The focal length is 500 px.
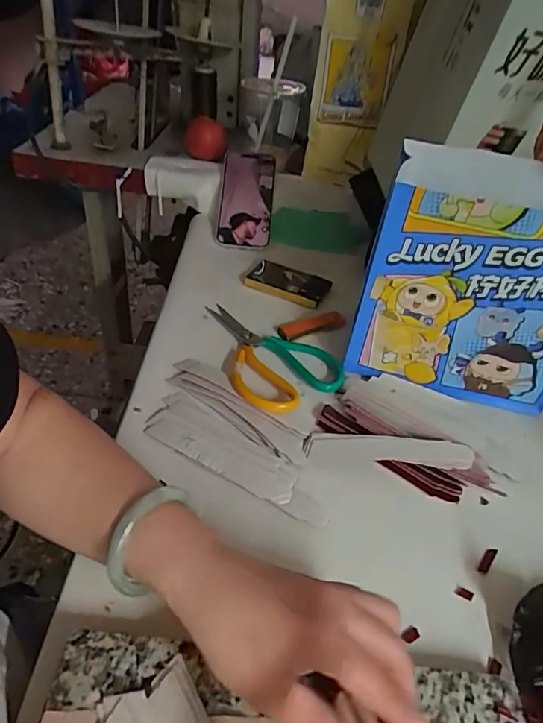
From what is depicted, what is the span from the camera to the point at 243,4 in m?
1.132

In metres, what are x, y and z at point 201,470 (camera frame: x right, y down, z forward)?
(-0.062, 0.096, 0.436)

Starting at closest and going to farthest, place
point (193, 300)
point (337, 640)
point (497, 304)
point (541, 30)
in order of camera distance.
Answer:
point (337, 640) < point (541, 30) < point (497, 304) < point (193, 300)

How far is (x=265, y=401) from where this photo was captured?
0.480 metres

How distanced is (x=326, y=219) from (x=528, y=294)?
394mm

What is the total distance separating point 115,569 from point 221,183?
2.044 ft

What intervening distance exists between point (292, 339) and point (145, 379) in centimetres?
17.2

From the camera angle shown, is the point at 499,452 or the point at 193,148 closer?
the point at 499,452

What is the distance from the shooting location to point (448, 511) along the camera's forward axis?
16.29 inches

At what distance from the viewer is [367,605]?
0.280 m

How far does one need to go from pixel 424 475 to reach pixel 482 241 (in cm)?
20.1

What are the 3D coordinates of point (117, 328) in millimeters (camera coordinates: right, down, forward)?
(-379, -82, 1224)

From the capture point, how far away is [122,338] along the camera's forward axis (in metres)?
1.228

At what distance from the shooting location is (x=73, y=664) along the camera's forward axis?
297 mm

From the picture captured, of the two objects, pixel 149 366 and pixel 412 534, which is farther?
pixel 149 366

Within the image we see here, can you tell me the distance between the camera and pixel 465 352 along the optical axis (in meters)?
0.479

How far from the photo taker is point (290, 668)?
244 mm

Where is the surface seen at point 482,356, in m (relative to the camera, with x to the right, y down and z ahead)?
(0.203, -0.005, 0.477)

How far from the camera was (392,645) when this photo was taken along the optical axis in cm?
26.6

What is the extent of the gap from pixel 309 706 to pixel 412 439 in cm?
23.8

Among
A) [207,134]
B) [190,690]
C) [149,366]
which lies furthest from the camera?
[207,134]

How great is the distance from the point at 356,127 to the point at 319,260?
0.181 metres

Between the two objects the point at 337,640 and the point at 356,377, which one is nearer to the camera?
the point at 337,640
